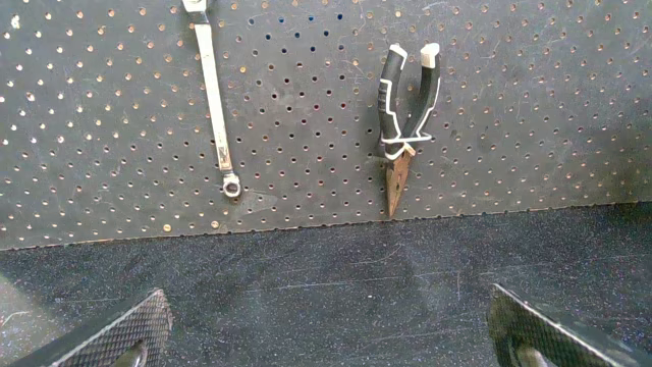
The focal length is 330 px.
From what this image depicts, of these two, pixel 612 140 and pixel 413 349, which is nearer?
pixel 413 349

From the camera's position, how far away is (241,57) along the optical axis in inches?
11.82

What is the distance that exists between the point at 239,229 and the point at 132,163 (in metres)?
0.13

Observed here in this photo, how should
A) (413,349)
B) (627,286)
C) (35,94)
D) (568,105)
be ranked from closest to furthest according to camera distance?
1. (413,349)
2. (627,286)
3. (35,94)
4. (568,105)

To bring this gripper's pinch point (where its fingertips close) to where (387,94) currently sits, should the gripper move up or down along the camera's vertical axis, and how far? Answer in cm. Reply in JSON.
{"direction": "up", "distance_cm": 11.3}

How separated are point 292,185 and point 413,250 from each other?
0.14 metres

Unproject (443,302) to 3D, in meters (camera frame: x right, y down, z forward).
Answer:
(0.105, 0.099, 0.277)

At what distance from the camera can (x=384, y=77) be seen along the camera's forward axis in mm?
277

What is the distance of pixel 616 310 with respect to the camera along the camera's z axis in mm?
260

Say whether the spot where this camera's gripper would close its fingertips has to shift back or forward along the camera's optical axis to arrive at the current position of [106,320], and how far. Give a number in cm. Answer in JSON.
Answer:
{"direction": "back", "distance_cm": 2.0}

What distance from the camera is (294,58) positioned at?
0.30 meters

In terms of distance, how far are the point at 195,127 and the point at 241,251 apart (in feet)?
0.44

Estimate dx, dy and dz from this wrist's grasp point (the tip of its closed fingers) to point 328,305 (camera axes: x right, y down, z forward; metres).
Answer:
(0.008, 0.068, 0.187)

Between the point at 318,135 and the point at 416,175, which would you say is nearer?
the point at 318,135

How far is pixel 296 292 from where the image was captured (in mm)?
298

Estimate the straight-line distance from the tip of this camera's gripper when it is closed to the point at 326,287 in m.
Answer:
0.21

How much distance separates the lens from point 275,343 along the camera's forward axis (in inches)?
10.08

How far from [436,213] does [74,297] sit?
14.72 inches

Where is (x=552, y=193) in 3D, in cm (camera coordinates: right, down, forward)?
(26.2, 1.0, 36.7)

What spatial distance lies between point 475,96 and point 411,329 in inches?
8.87

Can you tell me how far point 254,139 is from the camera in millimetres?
331

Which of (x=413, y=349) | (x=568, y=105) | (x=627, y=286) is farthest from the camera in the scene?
(x=568, y=105)

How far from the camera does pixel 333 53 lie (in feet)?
0.99

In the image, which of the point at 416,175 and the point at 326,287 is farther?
the point at 416,175

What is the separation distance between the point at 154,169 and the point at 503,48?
36.1cm

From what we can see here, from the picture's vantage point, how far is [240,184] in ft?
1.15

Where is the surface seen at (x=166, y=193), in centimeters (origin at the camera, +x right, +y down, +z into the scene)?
(-16.1, 0.9, 34.9)
